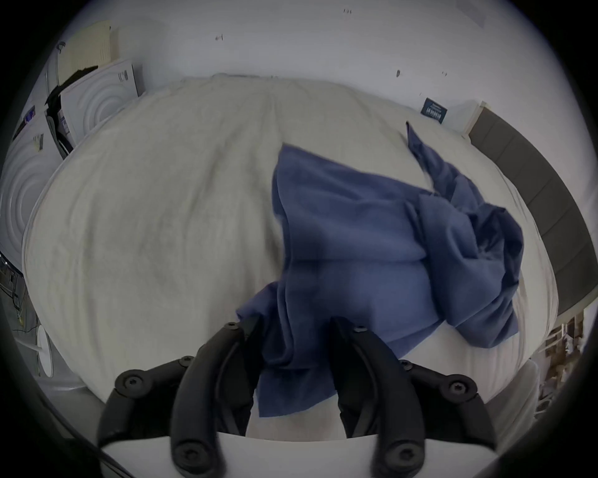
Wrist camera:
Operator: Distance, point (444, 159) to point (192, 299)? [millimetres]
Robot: Looks like 518 mm.
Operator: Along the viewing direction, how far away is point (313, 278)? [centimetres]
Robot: Around 13.7 cm.
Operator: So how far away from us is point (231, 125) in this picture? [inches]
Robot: Point (231, 125) sits about 8.9 in away.
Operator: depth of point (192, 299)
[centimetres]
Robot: About 10.5 cm.
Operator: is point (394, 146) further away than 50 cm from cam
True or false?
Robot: false
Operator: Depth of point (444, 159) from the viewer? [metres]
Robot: It's about 0.299 m away.
